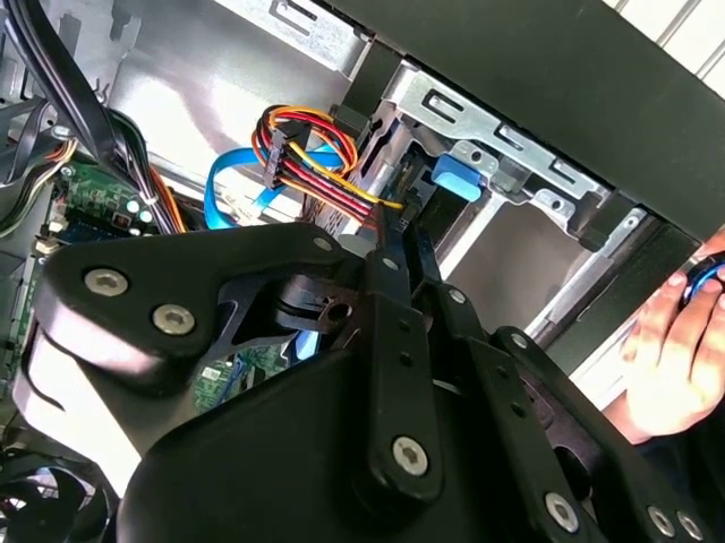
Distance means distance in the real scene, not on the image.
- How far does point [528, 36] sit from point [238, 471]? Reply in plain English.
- Point [528, 36] lies at a distance from point [238, 471] of about 12.0 cm.
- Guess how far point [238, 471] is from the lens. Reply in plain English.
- Point [238, 471] sits 6.1 cm from the camera.
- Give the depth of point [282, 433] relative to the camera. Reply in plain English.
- The depth of point [282, 433] is 7.0 cm.
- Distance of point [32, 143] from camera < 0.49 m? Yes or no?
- yes
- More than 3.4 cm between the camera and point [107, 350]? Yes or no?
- yes
